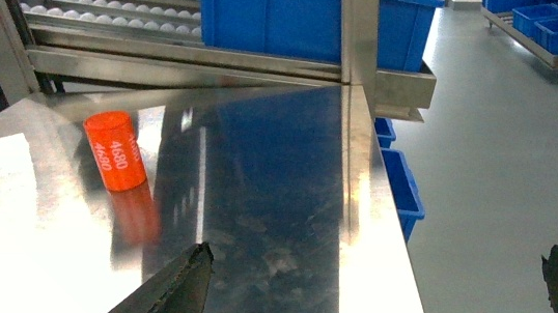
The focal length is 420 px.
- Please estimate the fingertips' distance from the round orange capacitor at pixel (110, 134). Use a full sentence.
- The distance separating the round orange capacitor at pixel (110, 134) from the fingertips is 43.2 cm.
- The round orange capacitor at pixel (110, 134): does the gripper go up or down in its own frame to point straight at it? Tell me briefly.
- You'd move down.
